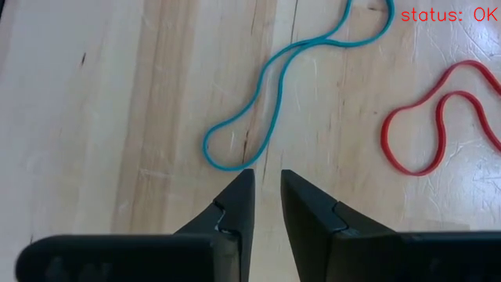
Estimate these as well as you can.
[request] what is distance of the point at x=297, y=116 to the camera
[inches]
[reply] 5.7 inches
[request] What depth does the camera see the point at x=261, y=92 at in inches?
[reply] 5.6 inches
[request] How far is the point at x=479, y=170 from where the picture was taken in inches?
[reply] 6.1 inches
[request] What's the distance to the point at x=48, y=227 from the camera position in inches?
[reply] 4.9 inches
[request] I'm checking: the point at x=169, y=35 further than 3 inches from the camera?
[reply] Yes
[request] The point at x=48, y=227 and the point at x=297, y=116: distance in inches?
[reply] 5.5 inches
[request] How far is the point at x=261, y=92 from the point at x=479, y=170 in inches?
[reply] 5.6 inches
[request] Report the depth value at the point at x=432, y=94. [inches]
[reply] 6.1 inches
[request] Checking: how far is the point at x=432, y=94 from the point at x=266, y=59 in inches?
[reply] 4.1 inches
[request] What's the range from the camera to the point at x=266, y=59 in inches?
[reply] 5.7 inches
